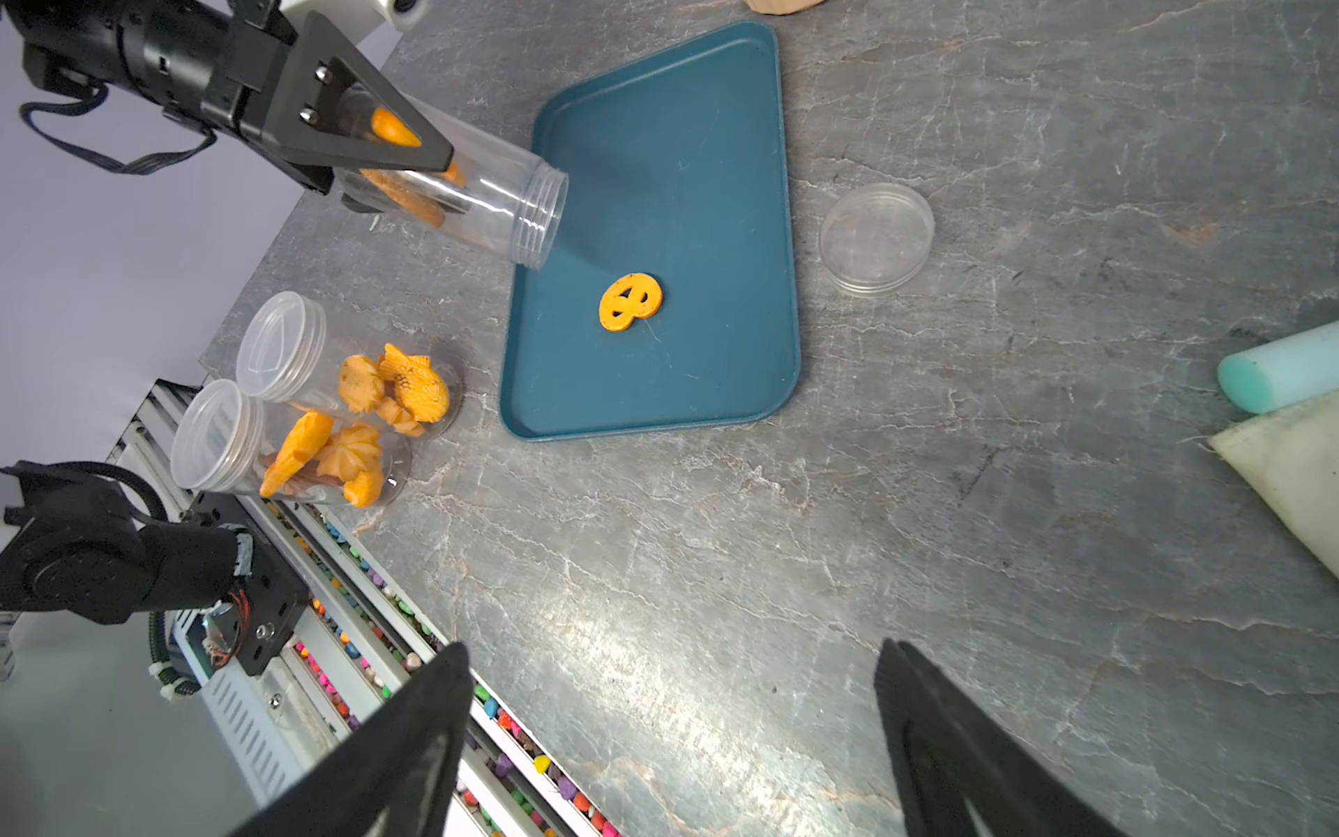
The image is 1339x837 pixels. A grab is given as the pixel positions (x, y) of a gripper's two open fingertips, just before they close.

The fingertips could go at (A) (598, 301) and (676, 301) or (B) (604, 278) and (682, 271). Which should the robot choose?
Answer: A

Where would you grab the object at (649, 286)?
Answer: [[623, 273], [644, 339]]

